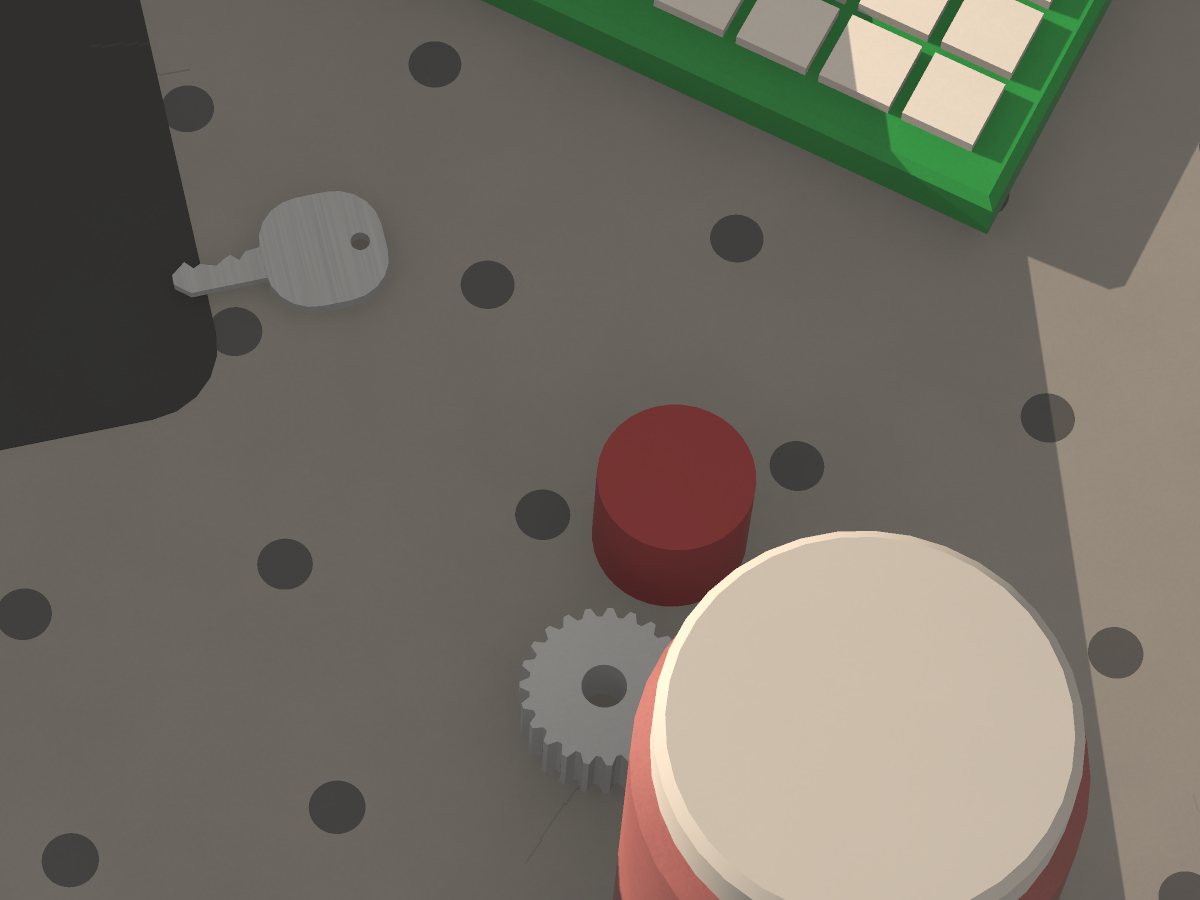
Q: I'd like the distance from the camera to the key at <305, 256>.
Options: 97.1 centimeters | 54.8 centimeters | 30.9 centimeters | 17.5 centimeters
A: 97.1 centimeters
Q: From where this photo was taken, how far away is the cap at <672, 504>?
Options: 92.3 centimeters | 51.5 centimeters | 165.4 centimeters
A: 92.3 centimeters
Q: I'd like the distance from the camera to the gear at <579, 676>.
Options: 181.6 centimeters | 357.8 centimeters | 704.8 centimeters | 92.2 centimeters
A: 92.2 centimeters
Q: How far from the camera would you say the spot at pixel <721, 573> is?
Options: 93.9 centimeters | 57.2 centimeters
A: 93.9 centimeters
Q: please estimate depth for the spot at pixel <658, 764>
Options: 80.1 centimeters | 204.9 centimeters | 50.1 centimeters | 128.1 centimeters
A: 80.1 centimeters
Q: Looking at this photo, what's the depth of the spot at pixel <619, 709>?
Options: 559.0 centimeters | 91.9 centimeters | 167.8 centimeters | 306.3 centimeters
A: 91.9 centimeters
